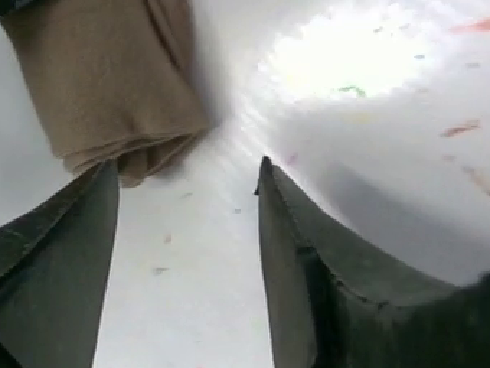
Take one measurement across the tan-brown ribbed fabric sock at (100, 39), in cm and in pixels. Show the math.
True span ≈ 5.8 cm
Endpoints: (22, 70), (187, 6)
Span in pixels = √((187 - 22)² + (70 - 6)²) = 177 px
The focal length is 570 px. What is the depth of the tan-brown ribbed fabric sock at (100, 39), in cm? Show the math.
Depth = focal length · true span / span in pixels = 570 · 5.8 / 177 = 18.7 cm
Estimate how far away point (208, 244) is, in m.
0.204
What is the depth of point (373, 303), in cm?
6.0
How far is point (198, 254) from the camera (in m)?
0.207
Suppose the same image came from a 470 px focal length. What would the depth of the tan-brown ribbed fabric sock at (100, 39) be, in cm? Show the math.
Depth = focal length · true span / span in pixels = 470 · 5.8 / 177 = 15.4 cm
